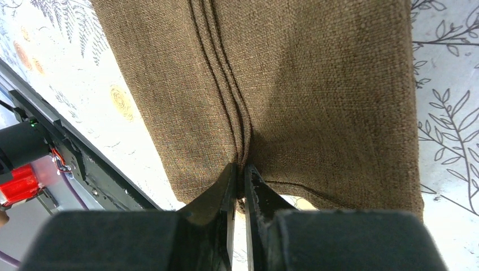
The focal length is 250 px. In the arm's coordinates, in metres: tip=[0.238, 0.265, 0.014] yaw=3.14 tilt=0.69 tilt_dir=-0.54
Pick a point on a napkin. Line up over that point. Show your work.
Napkin: pixel (322, 84)
Going straight down, the gripper lands at: (240, 168)
Offset right in the image ≈ 0.042 m
Offset up in the image ≈ 0.061 m
Image right, in the arm's axes = (cos(yaw), sin(yaw)) = (cos(3.14), sin(3.14)) = (-1.000, 0.002)
Image up, in the arm's axes = (-sin(yaw), cos(yaw)) = (-0.002, -1.000)
Move = offset right × image right + offset up × image up = 0.042 × (-1.000, 0.002) + 0.061 × (-0.002, -1.000) = (-0.042, -0.061) m
Target = tip + move = (0.238, 0.265) + (-0.042, -0.061) = (0.196, 0.204) m
Distance to move = √((-0.042)² + (-0.061)²) = 0.074 m
Lined up already (within 0.02 m)? 0.074 ≥ 0.02, so no
